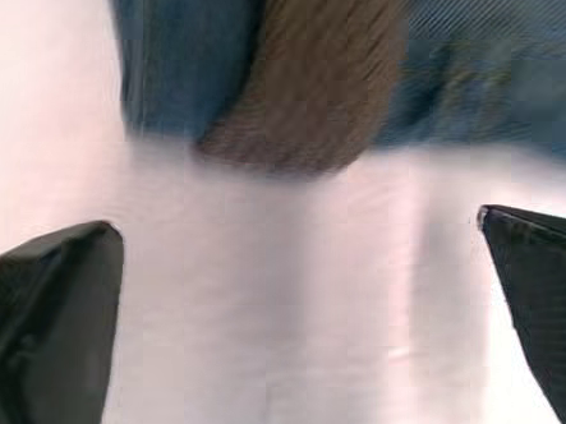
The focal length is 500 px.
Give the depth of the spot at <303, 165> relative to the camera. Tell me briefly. The depth is 11.7 centimeters.
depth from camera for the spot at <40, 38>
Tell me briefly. Maybe 13.2 centimeters.
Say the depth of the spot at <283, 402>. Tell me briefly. About 11.2 centimeters from the camera.
